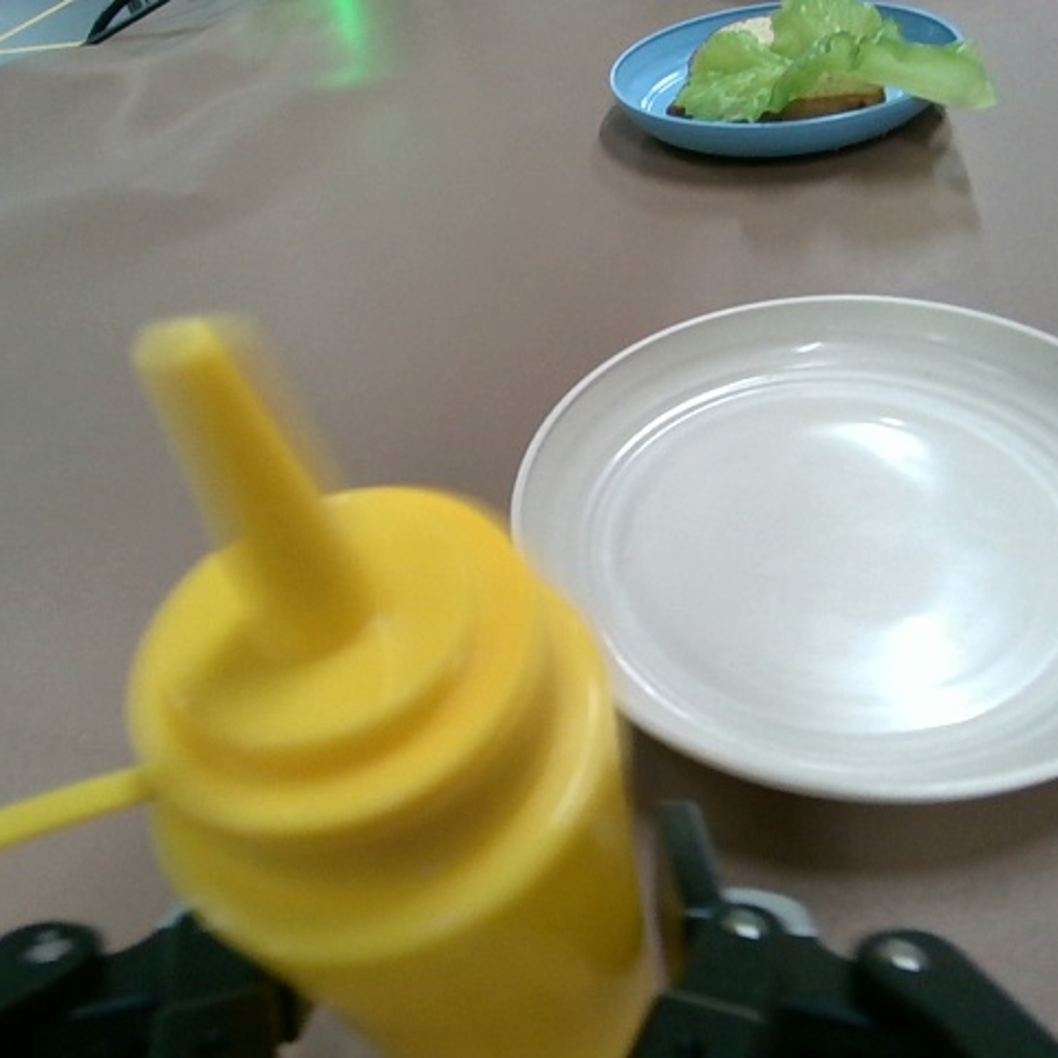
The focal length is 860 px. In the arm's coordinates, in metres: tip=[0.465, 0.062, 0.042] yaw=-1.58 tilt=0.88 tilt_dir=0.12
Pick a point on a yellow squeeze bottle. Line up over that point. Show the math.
Yellow squeeze bottle: at (378, 739)
Spot straight below the gripper: (554, 930)
Error right in the image ≈ 0.012 m (measured in the arm's xy plane; from this camera angle, the point appears left of the landing spot)
Error up in the image ≈ -0.036 m (measured in the arm's xy plane; from this camera angle, the point appears above the landing spot)
Image right, in the arm's axes = (cos(yaw), sin(yaw)) = (cos(-1.58), sin(-1.58)) = (-0.009, -1.000)
Image up, in the arm's axes = (-sin(yaw), cos(yaw)) = (1.000, -0.009)
Move = error right × image right + error up × image up = 0.012 × (-0.009, -1.000) + (-0.036) × (1.000, -0.009) = (-0.036, -0.012) m
New position = tip + move = (0.465, 0.062) + (-0.036, -0.012) = (0.429, 0.050) m
Distance to move = √((-0.036)² + (-0.012)²) = 0.038 m
Lined up before moving (within 0.02 m)? 0.038 ≥ 0.02, so no
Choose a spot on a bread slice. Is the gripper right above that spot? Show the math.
Bread slice: at (834, 98)
Spot straight below the gripper: (554, 930)
Error right in the image ≈ 0.152 m
Error up in the image ≈ 0.397 m
Image right, in the arm's axes = (cos(yaw), sin(yaw)) = (cos(-1.58), sin(-1.58)) = (-0.009, -1.000)
Image up, in the arm's axes = (-sin(yaw), cos(yaw)) = (1.000, -0.009)
Move = error right × image right + error up × image up = 0.152 × (-0.009, -1.000) + 0.397 × (1.000, -0.009) = (0.396, -0.156) m
New position = tip + move = (0.465, 0.062) + (0.396, -0.156) = (0.861, -0.094) m
Distance to move = √(0.396² + (-0.156)²) = 0.426 m
Lined up (within 0.02 m)? 0.426 ≥ 0.02, so no
